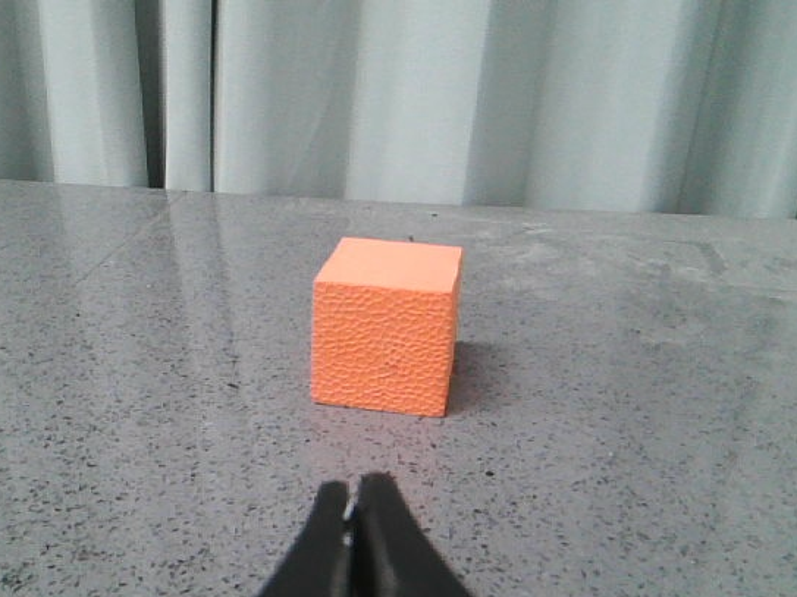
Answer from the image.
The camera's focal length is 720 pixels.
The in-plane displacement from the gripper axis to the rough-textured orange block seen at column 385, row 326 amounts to 0.4 inches to the right and 1.3 inches down.
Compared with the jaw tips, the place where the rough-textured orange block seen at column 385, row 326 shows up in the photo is higher.
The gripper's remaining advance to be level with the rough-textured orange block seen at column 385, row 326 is 7.4 inches.
